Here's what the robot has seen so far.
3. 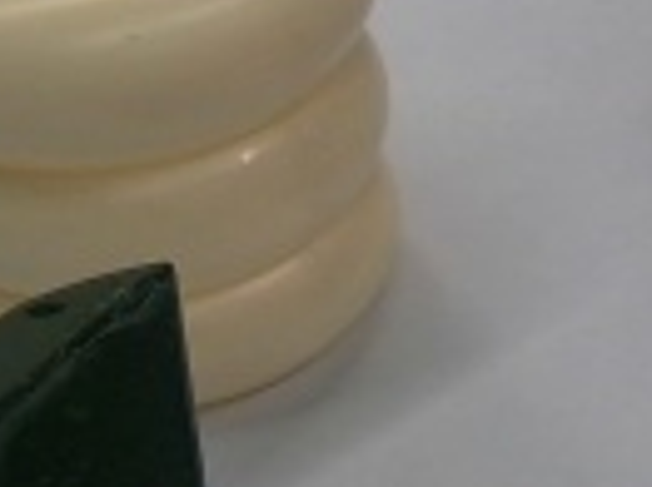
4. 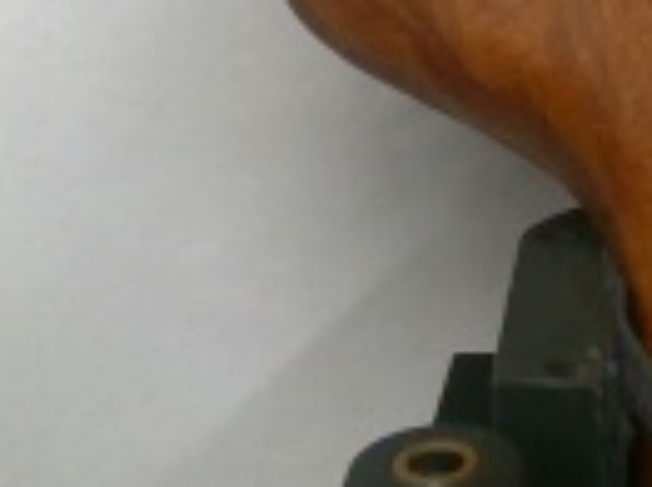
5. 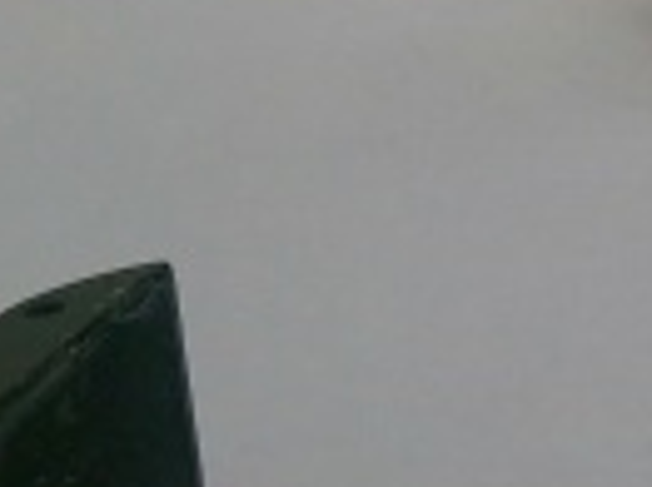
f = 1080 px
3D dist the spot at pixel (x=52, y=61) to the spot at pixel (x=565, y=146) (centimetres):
14.7
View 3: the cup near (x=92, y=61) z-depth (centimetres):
19.1
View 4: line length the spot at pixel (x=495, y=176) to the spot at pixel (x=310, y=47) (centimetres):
3.0
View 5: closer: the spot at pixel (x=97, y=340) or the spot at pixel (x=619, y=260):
spot at pixel (x=97, y=340)
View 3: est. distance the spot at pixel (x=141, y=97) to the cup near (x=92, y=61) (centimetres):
0.9
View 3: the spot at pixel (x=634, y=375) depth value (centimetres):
24.2
